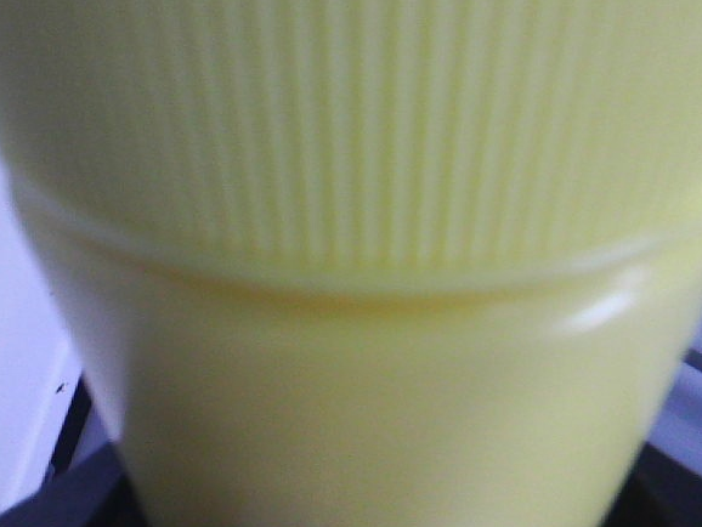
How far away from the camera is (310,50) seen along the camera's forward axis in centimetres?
3.5

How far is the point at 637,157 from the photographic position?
43 mm

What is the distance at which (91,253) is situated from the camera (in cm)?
4.5

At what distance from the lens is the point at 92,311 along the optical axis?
47 millimetres

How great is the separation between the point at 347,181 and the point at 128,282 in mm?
19

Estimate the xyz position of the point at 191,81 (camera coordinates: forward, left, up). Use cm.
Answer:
(3.7, 1.0, 1.1)

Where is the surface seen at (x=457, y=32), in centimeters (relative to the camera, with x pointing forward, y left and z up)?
(3.5, -0.6, 1.3)

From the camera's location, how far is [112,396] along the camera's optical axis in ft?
0.156

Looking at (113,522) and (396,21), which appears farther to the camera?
(113,522)

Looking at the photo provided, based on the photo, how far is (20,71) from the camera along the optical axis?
0.041 meters

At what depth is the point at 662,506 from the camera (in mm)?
61

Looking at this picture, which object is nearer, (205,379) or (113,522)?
(205,379)

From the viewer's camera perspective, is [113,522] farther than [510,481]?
Yes

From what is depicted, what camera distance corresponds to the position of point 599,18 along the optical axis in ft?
0.118

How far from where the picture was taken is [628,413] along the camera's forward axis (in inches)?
1.98

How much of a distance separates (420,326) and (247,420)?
0.015 meters

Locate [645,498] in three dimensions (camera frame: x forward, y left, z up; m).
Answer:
(0.063, -0.031, -0.025)

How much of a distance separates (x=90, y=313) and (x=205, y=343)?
0.036 feet
